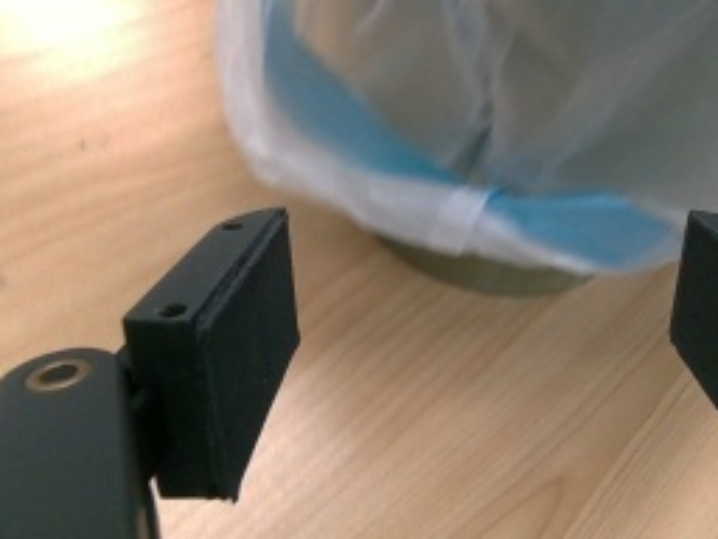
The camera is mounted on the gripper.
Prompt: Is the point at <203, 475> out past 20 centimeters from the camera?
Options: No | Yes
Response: No

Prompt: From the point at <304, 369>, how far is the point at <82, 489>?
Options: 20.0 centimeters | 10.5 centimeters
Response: 20.0 centimeters

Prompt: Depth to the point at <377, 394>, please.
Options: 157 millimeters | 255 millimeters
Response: 255 millimeters

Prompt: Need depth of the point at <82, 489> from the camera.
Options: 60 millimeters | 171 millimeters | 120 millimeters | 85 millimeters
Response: 60 millimeters

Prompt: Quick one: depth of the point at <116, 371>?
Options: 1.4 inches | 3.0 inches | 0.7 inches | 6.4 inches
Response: 3.0 inches

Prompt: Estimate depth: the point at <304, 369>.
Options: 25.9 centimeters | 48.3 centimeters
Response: 25.9 centimeters

